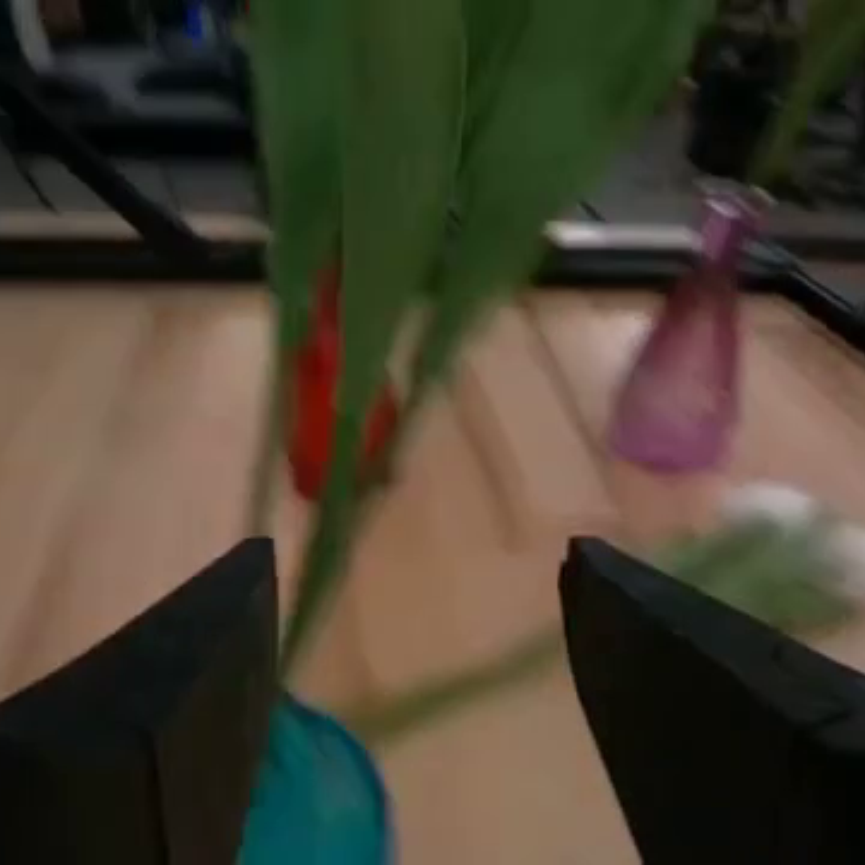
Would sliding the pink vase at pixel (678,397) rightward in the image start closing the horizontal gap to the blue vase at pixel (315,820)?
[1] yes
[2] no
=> [2] no
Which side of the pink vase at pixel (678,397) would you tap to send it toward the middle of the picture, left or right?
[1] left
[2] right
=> [2] right
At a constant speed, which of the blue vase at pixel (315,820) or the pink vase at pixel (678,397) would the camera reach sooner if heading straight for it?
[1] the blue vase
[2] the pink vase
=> [1] the blue vase
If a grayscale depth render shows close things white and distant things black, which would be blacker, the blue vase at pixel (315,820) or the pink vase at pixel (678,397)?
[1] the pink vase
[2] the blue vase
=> [1] the pink vase
